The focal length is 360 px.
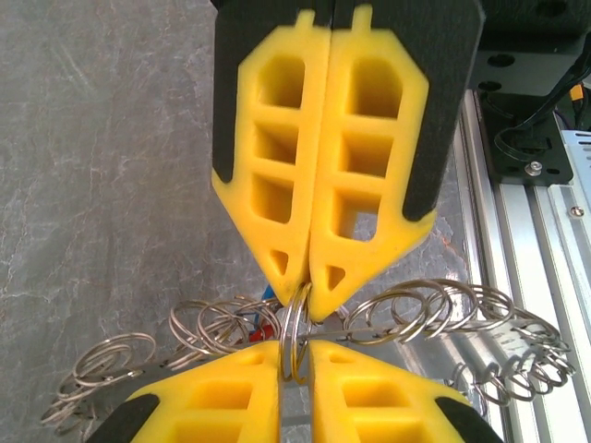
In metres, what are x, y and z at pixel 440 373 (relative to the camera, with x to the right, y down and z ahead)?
(0.061, 0.062, 0.147)

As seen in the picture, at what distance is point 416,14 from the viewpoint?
0.209 feet

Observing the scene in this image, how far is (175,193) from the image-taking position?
0.351 metres

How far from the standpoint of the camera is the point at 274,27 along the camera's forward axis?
7.4 cm

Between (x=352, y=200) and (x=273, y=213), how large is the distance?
0.83 inches

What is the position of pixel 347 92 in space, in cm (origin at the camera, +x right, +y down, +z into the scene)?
(1.1, -2.6, 7.1)

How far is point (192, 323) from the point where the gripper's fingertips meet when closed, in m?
0.210

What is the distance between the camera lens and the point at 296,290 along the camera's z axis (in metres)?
0.087

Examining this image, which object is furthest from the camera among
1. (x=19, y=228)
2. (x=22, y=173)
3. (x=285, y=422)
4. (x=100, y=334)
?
(x=22, y=173)

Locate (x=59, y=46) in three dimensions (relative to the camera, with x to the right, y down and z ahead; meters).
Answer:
(-0.318, -0.241, 0.494)

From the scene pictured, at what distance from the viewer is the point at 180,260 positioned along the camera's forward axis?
313 millimetres

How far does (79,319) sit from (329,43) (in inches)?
12.02

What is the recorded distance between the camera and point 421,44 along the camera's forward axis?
64 mm

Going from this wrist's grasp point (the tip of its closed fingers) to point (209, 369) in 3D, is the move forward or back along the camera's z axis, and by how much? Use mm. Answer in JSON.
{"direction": "back", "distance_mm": 19}

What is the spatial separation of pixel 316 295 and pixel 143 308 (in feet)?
0.811

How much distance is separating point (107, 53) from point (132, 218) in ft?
0.918

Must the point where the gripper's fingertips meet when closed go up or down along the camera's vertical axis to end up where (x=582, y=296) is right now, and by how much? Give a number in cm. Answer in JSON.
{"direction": "down", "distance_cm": 2.3}

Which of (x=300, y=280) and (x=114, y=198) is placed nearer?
(x=300, y=280)

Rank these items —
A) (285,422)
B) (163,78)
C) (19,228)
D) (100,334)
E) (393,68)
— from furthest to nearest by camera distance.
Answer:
(163,78), (19,228), (100,334), (285,422), (393,68)

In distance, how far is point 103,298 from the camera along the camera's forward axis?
299 mm

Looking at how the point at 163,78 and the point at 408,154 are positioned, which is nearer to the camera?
the point at 408,154

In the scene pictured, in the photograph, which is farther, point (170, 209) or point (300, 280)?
point (170, 209)

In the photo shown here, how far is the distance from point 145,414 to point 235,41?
7.5 centimetres

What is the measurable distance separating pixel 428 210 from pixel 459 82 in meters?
0.024

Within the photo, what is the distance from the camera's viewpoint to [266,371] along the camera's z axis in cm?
7.3

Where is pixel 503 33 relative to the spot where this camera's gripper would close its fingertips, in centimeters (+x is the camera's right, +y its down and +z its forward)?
(5.5, -8.4, 0.1)

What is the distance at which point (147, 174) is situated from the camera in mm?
366
